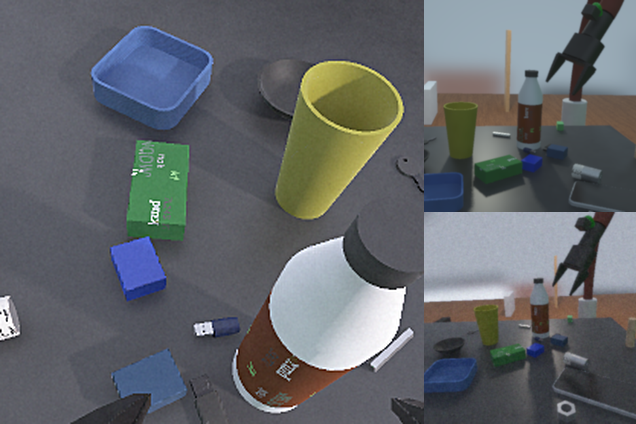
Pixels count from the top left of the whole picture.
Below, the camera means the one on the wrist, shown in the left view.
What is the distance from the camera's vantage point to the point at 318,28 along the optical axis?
1.728 ft

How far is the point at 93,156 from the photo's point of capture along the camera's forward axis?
0.378 meters

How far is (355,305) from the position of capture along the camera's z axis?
160mm

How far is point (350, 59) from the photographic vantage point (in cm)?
50.2

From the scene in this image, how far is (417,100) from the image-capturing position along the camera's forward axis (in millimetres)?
477

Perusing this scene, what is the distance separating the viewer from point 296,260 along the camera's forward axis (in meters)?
0.191

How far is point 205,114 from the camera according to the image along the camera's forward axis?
42.3 cm

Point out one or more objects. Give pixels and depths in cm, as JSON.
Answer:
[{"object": "plug", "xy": [217, 327], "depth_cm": 29.2}, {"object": "box", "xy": [157, 191], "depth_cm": 33.6}, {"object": "block", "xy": [151, 380], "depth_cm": 25.7}, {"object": "bottle", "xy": [336, 305], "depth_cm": 16.4}, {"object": "USB stick", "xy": [209, 406], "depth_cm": 26.3}]

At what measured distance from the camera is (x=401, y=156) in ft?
1.397
